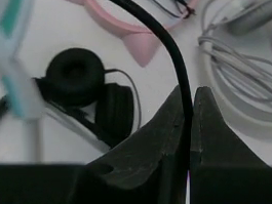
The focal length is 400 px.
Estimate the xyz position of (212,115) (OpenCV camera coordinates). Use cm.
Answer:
(2.1, 0.4, 10.9)

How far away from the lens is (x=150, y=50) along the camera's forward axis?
1.823ft

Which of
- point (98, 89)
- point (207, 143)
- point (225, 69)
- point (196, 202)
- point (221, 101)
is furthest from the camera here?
point (225, 69)

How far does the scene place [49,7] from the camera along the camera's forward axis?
0.551 metres

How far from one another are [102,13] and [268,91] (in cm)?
27.1

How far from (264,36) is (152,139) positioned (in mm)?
587

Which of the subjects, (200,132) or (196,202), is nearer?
(196,202)

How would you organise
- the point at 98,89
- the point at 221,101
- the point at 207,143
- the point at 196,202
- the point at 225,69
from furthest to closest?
the point at 225,69
the point at 221,101
the point at 98,89
the point at 207,143
the point at 196,202

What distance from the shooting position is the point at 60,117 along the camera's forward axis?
508 millimetres

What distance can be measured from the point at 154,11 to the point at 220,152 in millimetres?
526

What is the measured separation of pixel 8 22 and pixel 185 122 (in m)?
0.137

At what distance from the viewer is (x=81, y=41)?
548 mm

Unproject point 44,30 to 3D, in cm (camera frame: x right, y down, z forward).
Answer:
(-11.6, -9.4, 53.9)

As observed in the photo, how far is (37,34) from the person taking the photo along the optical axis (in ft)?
1.756

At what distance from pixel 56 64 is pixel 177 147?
0.415m

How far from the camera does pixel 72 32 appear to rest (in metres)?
0.548

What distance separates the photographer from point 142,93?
0.547m

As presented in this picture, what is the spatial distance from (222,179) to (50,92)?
460mm

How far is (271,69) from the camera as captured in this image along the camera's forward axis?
617mm

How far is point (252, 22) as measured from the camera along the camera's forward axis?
1.815 feet

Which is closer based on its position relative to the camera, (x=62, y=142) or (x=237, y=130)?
(x=62, y=142)

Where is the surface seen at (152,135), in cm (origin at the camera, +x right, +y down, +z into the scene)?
(0.4, 0.8, 9.7)

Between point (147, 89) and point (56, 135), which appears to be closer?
point (56, 135)
